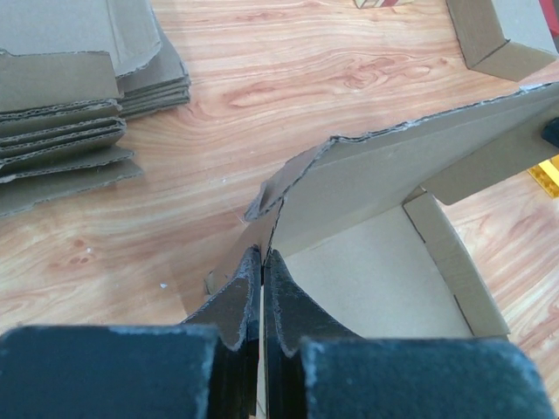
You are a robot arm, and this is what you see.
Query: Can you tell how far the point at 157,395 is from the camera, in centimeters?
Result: 3.0 cm
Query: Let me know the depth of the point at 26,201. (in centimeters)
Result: 18.2 cm
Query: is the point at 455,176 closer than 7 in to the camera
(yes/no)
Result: no
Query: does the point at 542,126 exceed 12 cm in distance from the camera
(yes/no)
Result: yes
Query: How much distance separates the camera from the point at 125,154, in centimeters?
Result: 20.5 cm
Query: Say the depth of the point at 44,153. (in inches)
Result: 7.0 in
